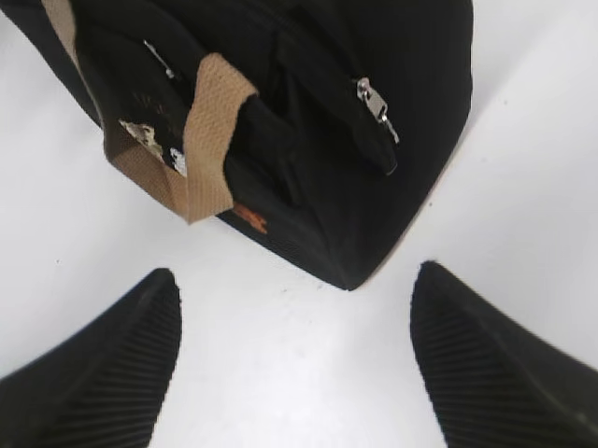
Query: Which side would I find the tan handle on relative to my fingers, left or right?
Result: Left.
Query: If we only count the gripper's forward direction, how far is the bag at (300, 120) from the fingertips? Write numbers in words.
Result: Eleven centimetres.
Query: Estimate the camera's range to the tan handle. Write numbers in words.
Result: Twenty-eight centimetres.
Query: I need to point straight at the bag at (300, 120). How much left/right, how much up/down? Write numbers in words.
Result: Zero centimetres right, two centimetres up.
